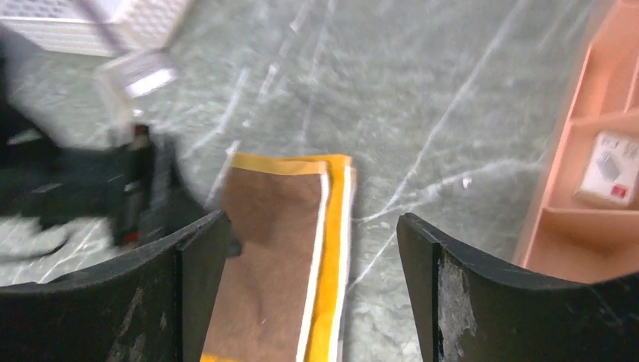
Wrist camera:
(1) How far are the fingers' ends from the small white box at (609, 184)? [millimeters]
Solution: approx. 233 mm
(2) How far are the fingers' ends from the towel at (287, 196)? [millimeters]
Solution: approx. 177 mm
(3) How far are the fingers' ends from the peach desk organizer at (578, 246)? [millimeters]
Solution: approx. 242 mm
